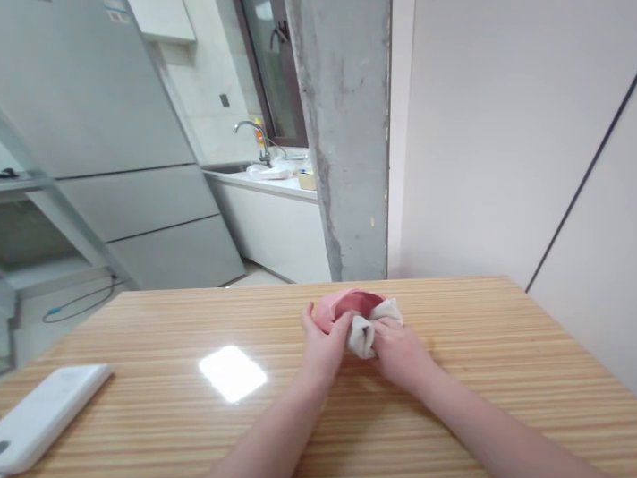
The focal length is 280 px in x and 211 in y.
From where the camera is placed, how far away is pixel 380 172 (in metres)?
0.65

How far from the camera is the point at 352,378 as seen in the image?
35.9cm

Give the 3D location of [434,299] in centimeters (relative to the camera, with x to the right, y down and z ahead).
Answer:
(22.9, 15.7, 50.0)

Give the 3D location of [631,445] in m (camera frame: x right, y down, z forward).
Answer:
(0.335, 0.293, 0.216)

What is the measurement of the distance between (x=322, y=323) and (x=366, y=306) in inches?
3.43

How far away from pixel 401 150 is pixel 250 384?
2.233 feet

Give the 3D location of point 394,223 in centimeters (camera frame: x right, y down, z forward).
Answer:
(21.9, -5.5, 76.6)

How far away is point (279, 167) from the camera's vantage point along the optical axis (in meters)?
1.37

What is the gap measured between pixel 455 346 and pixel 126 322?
25.11 inches

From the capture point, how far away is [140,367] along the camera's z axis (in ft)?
1.55

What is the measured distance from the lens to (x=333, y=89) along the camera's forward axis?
0.65 metres

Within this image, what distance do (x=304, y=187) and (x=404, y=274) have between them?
570 mm

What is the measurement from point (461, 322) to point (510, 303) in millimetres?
122

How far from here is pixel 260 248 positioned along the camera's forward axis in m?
1.76

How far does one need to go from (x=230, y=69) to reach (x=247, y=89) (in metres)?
0.17

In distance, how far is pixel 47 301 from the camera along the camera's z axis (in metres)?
2.07

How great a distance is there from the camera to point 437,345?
1.300 feet

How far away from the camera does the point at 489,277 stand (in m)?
0.55
